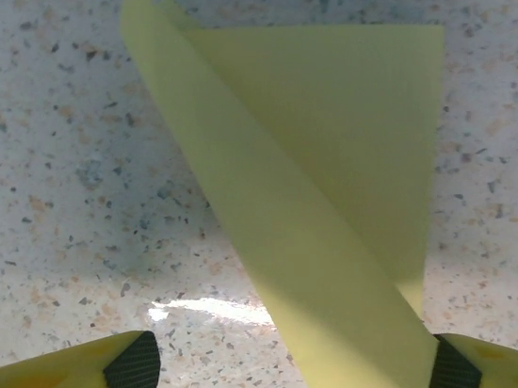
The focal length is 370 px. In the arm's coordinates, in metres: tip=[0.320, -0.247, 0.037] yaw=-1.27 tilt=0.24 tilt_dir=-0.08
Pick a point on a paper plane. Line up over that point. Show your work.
Paper plane: at (304, 198)
Where the gripper would land: (284, 302)
Offset right in the image ≈ 0.004 m
Offset up in the image ≈ 0.040 m
Image right, in the arm's axes = (cos(yaw), sin(yaw)) = (cos(-1.27), sin(-1.27)) = (0.296, -0.955)
Image up, in the arm's axes = (-sin(yaw), cos(yaw)) = (0.955, 0.296)
Move = offset right · image right + offset up · image up = 0.004 · (0.296, -0.955) + 0.040 · (0.955, 0.296) = (0.039, 0.008) m
New position = tip + move = (0.320, -0.247) + (0.039, 0.008) = (0.359, -0.239) m
Length of the move = √(0.039² + 0.008²) = 0.040 m
Lined up before the move (within 0.02 m)? 0.040 ≥ 0.02, so no
